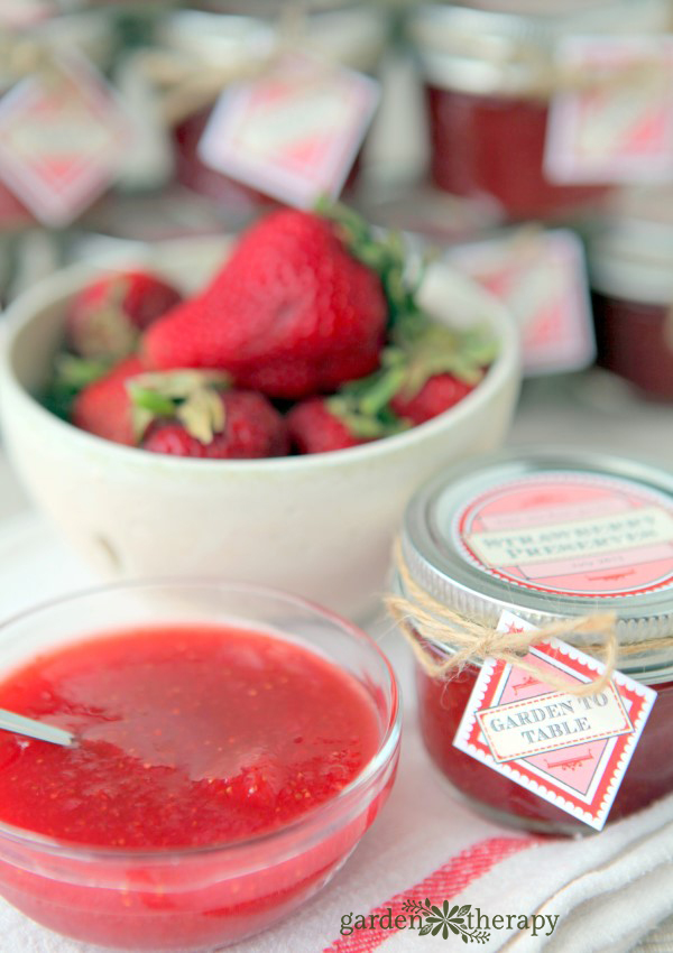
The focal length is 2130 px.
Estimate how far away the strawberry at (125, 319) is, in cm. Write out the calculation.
Endpoints: (152, 272), (78, 354)
Real size ≈ 3.1 cm
Size in pixels = sqrt((152 - 78)^2 + (354 - 272)^2) = 110 px
Depth = focal length * real size / size in pixels = 2130 * 3.1 / 110 = 60.0 cm
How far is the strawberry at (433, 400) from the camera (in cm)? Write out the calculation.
Endpoints: (400, 418), (462, 380)
Real size ≈ 1.9 cm
Size in pixels = sqrt((462 - 400)^2 + (418 - 380)^2) = 73 px
Depth = focal length * real size / size in pixels = 2130 * 1.9 / 73 = 55.4 cm
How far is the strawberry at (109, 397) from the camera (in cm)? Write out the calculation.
Endpoints: (129, 359), (129, 446)
Real size ≈ 2.2 cm
Size in pixels = 446 - 359 = 87 px
Depth = focal length * real size / size in pixels = 2130 * 2.2 / 87 = 53.9 cm
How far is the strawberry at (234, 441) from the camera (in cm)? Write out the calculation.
Endpoints: (142, 441), (290, 441)
Real size ≈ 3.6 cm
Size in pixels = 290 - 142 = 148 px
Depth = focal length * real size / size in pixels = 2130 * 3.6 / 148 = 51.8 cm
